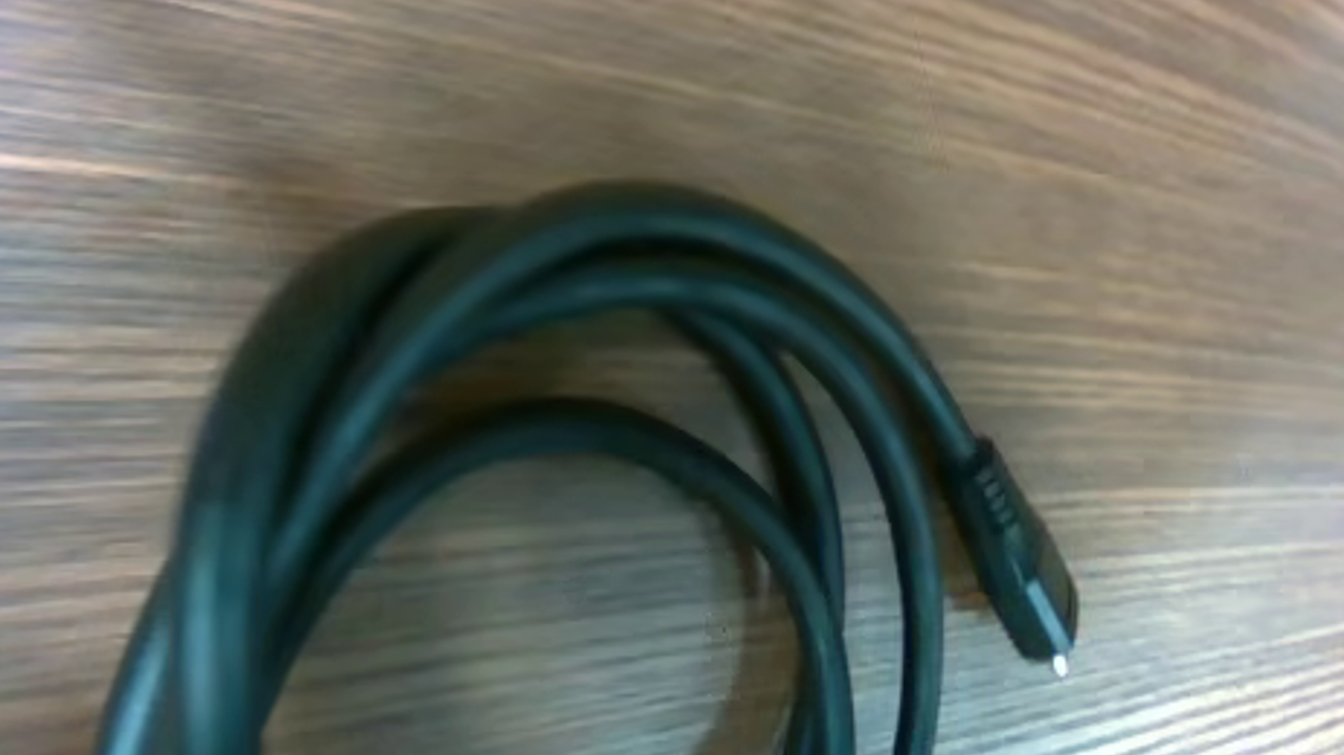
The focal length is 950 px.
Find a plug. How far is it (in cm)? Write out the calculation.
Position in the image: (1026, 579)
Edges: (978, 580), (1052, 540)
Size in pixels = sqrt((1052 - 978)^2 + (580 - 540)^2) = 84 px
Physical size ≈ 1.2 cm
Distance from the camera = focal length * physical size / size in pixels = 950 * 1.2 / 84 = 13.6 cm
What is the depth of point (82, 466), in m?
0.08
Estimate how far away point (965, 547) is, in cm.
14.4
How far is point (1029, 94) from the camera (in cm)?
12.6
